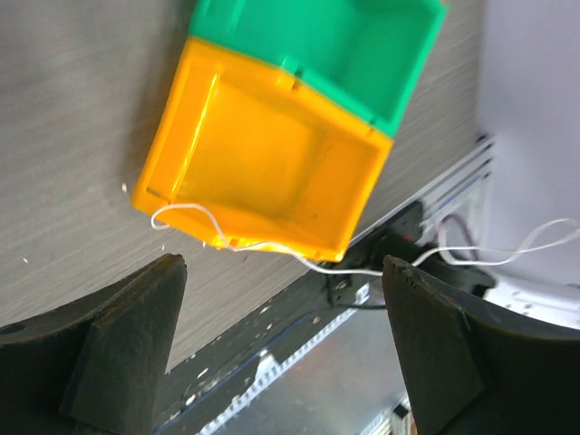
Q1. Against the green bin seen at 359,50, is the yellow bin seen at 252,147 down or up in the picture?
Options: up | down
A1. down

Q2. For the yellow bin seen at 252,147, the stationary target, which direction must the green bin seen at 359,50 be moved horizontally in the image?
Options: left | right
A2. left

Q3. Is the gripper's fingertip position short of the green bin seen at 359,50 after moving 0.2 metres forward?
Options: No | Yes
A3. Yes

